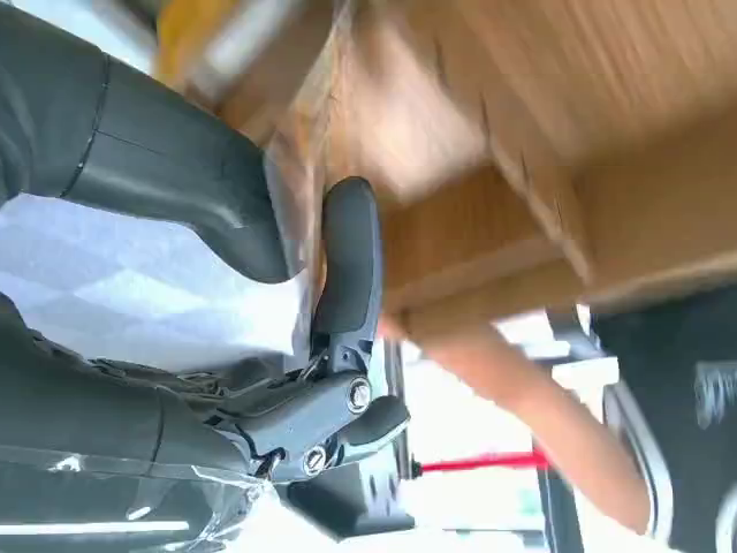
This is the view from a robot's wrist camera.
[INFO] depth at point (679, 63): 0.192 metres
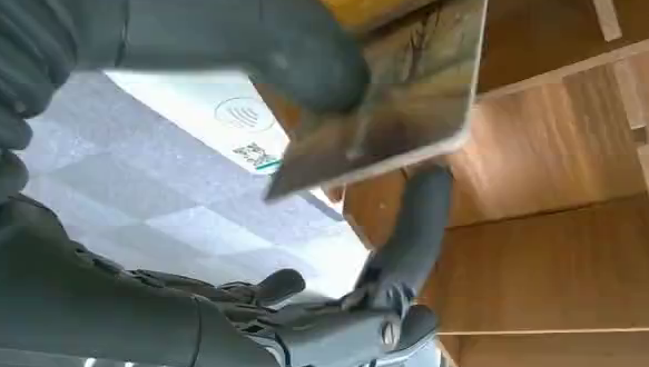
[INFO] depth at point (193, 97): 0.235 metres
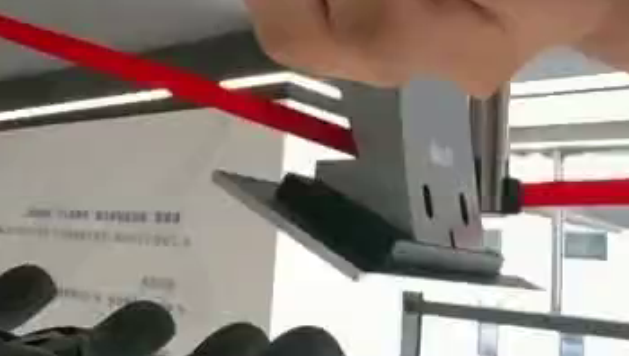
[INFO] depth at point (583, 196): 1.472 metres
